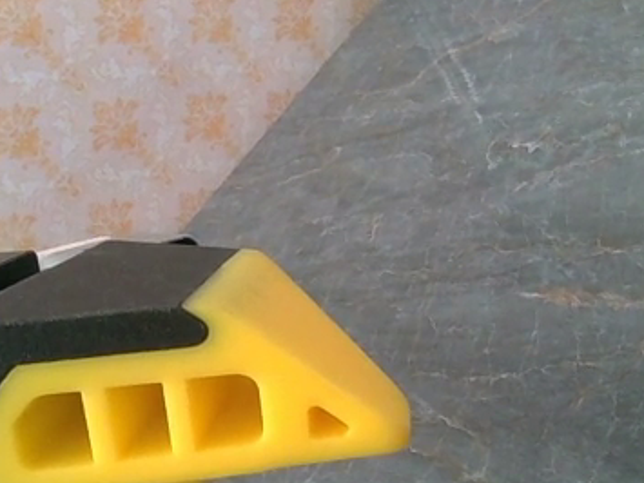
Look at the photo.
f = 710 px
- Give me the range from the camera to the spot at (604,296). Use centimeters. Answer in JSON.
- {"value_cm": 35.2}
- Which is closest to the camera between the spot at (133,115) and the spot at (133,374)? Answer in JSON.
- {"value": "spot at (133,374)"}
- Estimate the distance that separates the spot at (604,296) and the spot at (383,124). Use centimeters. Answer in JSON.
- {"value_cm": 26.4}
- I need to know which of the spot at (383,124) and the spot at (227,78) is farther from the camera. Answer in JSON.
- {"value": "spot at (227,78)"}
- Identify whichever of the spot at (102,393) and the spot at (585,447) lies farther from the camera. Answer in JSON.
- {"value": "spot at (585,447)"}
